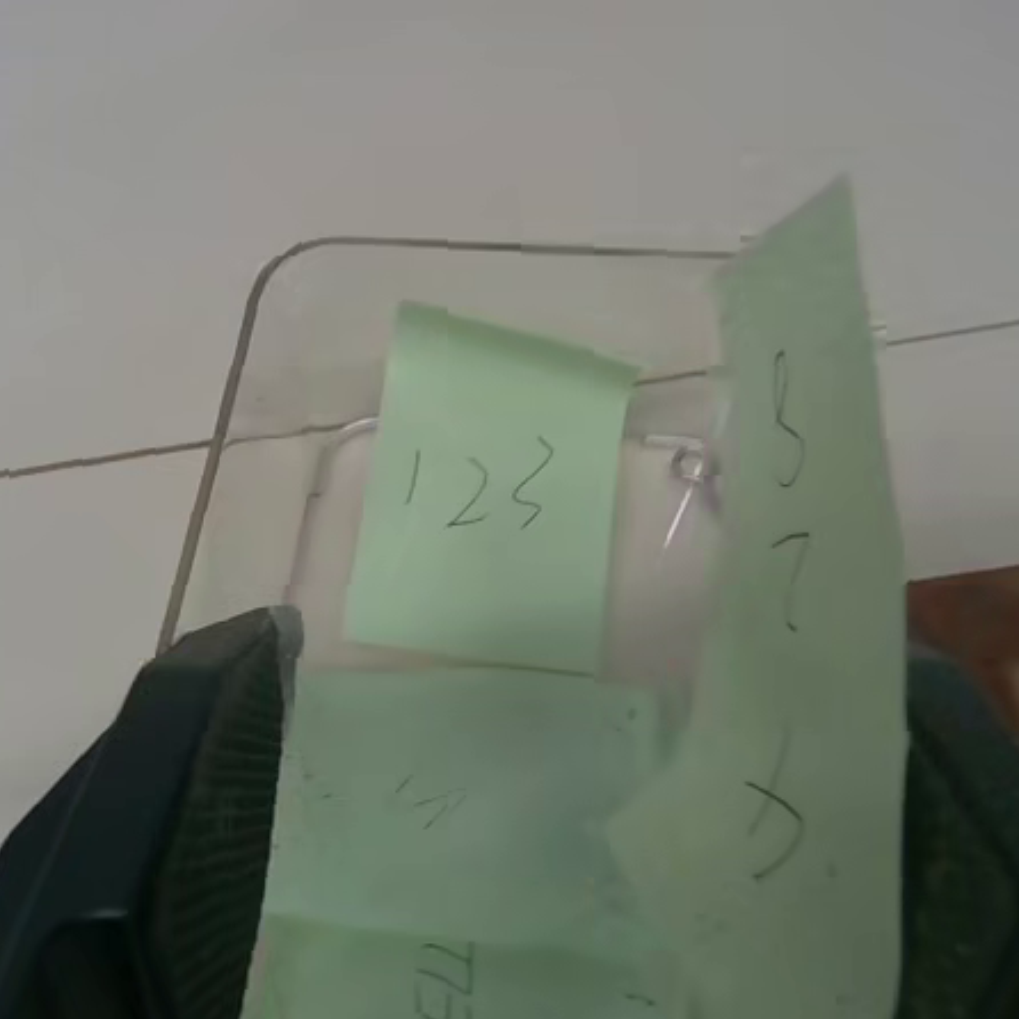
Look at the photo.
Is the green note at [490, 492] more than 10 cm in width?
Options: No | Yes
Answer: No
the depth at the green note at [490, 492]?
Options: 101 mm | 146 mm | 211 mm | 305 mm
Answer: 211 mm
